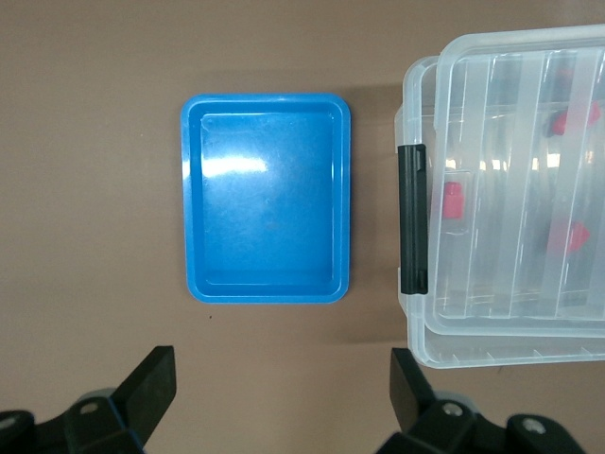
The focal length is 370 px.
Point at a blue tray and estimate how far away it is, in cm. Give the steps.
Pixel: (266, 199)
Edge pixels: (265, 94), (265, 303)
Size in the image = 303 - 94 = 209 px
Physical size ≈ 33.2 cm
Depth = focal length * physical size / size in the image = 370 * 33.2 / 209 = 58.8 cm
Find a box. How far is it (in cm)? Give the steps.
Pixel: (500, 352)
Edge pixels: (500, 32), (500, 365)
Size in the image = 365 - 32 = 333 px
Physical size ≈ 39.0 cm
Depth = focal length * physical size / size in the image = 370 * 39.0 / 333 = 43.3 cm
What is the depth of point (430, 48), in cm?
58.0
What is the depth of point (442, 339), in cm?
47.9
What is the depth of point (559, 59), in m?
0.41
